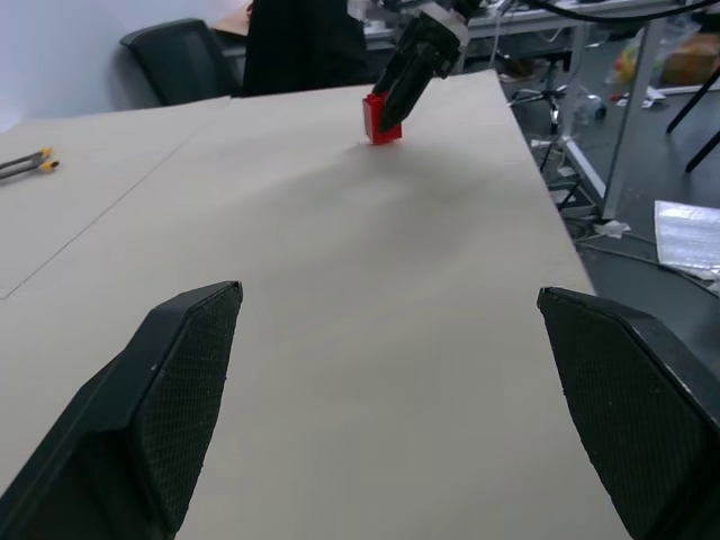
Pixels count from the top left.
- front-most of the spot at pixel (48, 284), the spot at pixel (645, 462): the spot at pixel (645, 462)
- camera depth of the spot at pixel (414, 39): 41 cm
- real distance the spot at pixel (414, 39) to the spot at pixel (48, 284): 38 cm
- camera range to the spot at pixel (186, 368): 7 cm
